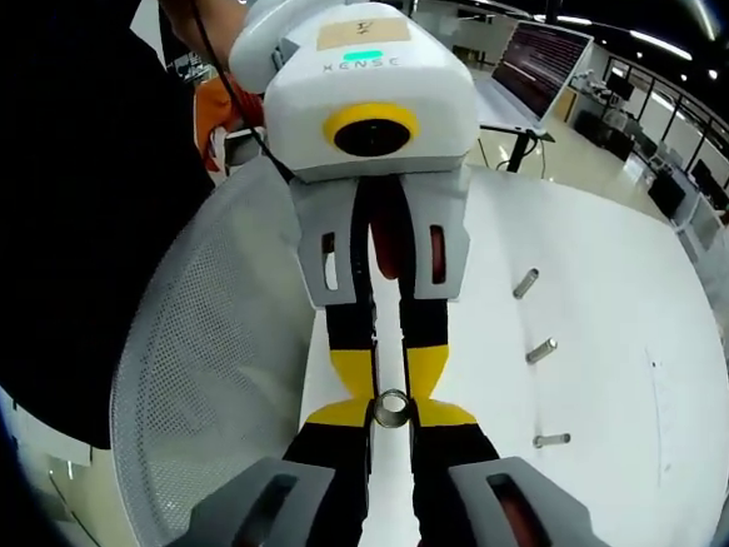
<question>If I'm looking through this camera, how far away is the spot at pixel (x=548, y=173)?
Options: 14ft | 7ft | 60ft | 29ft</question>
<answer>7ft</answer>
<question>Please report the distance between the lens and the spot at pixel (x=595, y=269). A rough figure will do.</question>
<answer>1ft.</answer>
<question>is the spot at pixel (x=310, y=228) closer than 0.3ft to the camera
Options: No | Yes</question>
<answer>No</answer>
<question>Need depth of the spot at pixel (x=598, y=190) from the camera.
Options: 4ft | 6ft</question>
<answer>6ft</answer>
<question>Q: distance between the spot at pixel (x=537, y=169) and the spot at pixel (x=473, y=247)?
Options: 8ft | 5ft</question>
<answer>8ft</answer>
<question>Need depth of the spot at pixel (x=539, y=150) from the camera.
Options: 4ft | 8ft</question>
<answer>8ft</answer>
